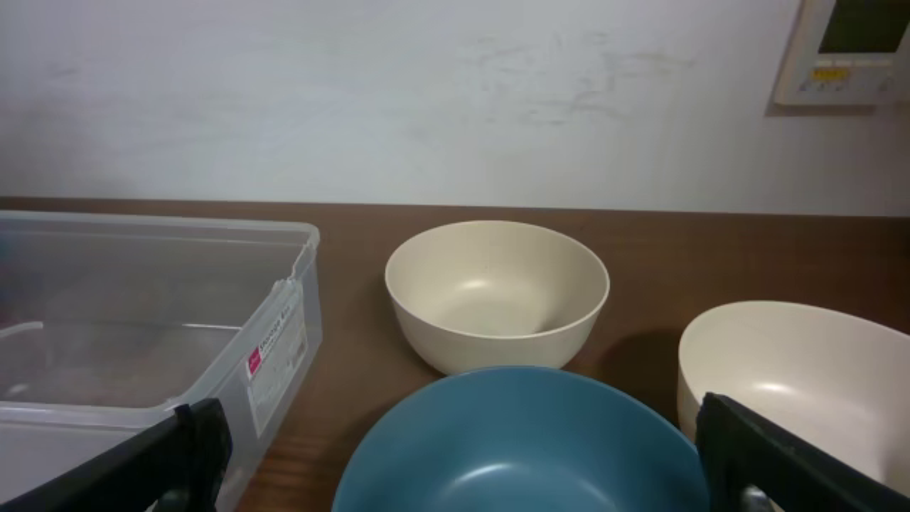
whats the distance gripper tips -> the blue bowl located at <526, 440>
Answer in inches.

Around 7.4 inches, I'd say.

Side of the container located at <159, 307> with respect to the end effector: left or right?

I'm going with left.

How much does the wrist need to advance for the fingertips to be even with the container located at <159, 307>? Answer in inches.

Approx. 10.6 inches.

